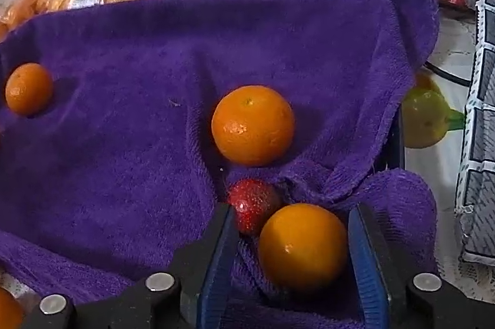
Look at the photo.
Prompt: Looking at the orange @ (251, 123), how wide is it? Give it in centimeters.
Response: Approx. 4.0 cm.

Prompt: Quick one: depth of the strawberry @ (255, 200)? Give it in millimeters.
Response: Approx. 142 mm.

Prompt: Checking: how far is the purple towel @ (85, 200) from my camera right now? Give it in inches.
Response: Approx. 6.7 in.

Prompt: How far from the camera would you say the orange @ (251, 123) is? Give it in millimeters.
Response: Approx. 162 mm.

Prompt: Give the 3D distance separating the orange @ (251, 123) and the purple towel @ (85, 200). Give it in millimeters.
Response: Approx. 102 mm.

